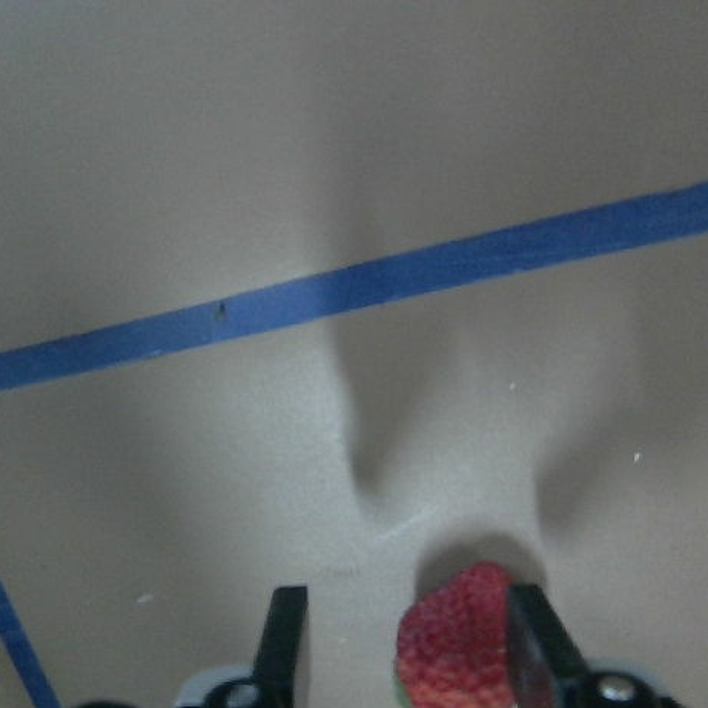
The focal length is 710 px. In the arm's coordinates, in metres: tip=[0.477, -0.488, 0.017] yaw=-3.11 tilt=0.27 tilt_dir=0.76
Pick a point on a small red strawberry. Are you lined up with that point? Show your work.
Small red strawberry: at (450, 667)
Where the gripper would land: (418, 574)
Offset right in the image ≈ 0.010 m
Offset up in the image ≈ -0.008 m
Image right, in the arm's axes = (cos(yaw), sin(yaw)) = (cos(-3.11), sin(-3.11)) = (-1.000, -0.032)
Image up, in the arm's axes = (-sin(yaw), cos(yaw)) = (0.032, -1.000)
Move = offset right × image right + offset up × image up = 0.010 × (-1.000, -0.032) + (-0.008) × (0.032, -1.000) = (-0.010, 0.008) m
New position = tip + move = (0.477, -0.488) + (-0.010, 0.008) = (0.467, -0.480) m
Length of the move = √((-0.010)² + 0.008²) = 0.013 m
Lined up (within 0.02 m)? 0.013 < 0.02, so yes
